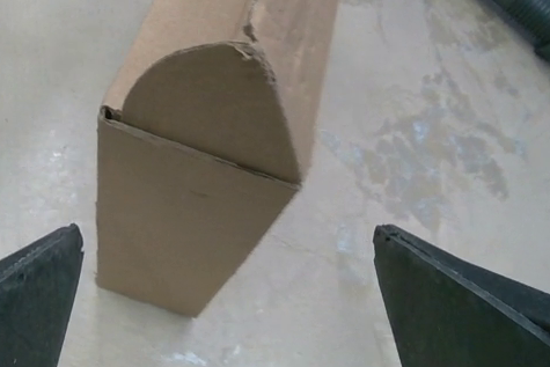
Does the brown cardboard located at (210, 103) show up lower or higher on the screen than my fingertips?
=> higher
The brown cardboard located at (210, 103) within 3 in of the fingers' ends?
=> yes
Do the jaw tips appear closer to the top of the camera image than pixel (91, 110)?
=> no
